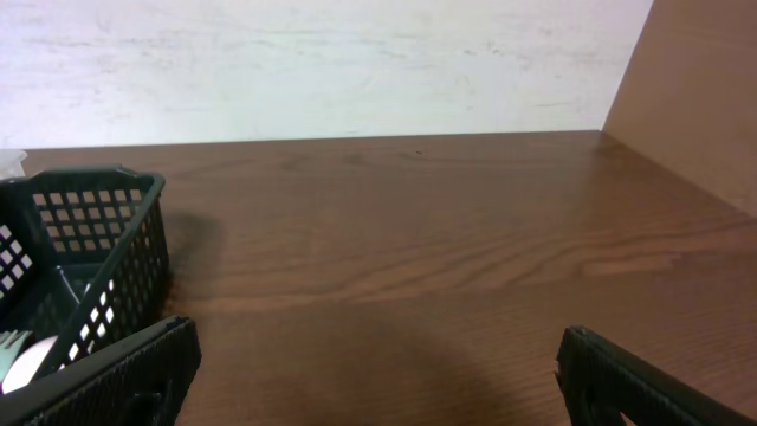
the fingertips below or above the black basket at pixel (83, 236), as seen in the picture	Below
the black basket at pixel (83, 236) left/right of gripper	Left
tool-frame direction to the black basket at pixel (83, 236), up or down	Down
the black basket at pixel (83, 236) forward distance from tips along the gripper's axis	21.3 cm
